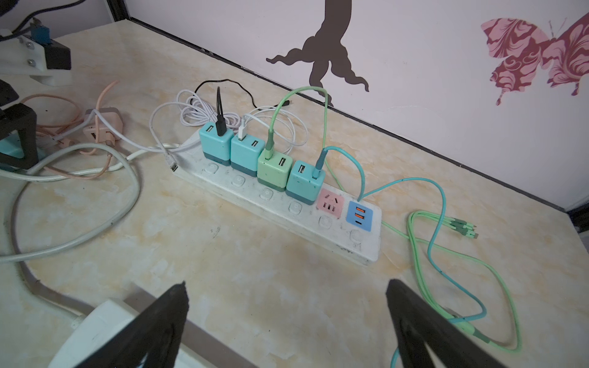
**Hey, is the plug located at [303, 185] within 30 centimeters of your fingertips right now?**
Yes.

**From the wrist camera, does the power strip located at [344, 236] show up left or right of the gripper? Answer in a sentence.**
Horizontally, the power strip located at [344, 236] is offset from the gripper to the right.

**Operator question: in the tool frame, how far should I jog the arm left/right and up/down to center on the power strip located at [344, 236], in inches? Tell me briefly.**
You'd move 3.0 inches right and 3.7 inches down.

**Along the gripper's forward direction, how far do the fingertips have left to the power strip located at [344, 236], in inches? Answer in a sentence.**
For the fingertips to be even with the power strip located at [344, 236], the arm must advance 5.3 inches.

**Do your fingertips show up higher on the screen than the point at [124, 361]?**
Yes.

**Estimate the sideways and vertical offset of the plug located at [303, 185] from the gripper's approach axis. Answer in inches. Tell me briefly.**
It's 0.9 inches right and 1.4 inches down.

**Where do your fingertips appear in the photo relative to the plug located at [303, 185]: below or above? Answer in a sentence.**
The fingertips appear below the plug located at [303, 185] in the photo.

